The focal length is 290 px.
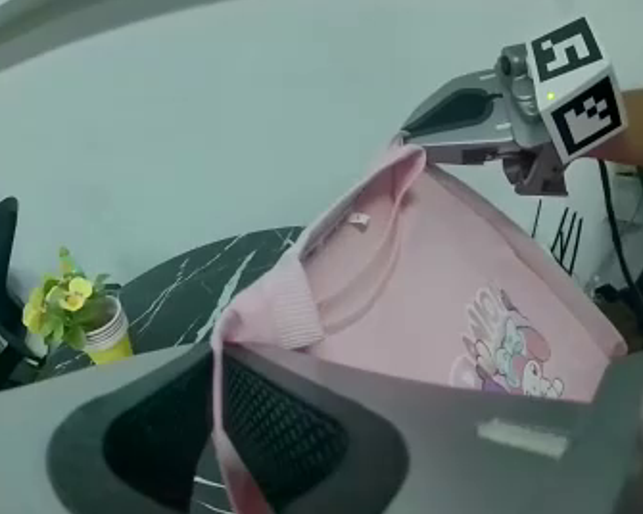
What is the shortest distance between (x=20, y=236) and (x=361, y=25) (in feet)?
5.103

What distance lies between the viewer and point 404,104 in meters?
0.843

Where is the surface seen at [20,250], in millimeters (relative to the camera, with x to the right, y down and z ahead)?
(-1309, 33, 839)

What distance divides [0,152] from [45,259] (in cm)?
51.9

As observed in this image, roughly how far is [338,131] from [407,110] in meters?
0.227

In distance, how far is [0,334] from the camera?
56.9 centimetres

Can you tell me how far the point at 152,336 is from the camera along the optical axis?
1.306 ft

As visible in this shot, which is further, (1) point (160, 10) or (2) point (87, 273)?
(2) point (87, 273)

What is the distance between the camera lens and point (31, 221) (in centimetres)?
78.1

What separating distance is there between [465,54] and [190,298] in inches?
40.58

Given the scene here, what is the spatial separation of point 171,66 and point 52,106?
0.463 meters

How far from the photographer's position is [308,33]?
68.1cm

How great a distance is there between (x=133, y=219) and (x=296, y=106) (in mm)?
685

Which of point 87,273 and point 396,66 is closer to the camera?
point 396,66

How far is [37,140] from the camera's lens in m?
0.628

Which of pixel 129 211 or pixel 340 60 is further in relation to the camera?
pixel 129 211

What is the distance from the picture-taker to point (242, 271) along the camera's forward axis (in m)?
0.555

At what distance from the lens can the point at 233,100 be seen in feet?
2.410

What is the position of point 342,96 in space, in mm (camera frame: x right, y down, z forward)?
(85, -457, 796)

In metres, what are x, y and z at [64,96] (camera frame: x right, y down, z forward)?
(-0.794, -0.510, 0.584)

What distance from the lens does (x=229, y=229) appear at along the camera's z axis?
95.4 centimetres
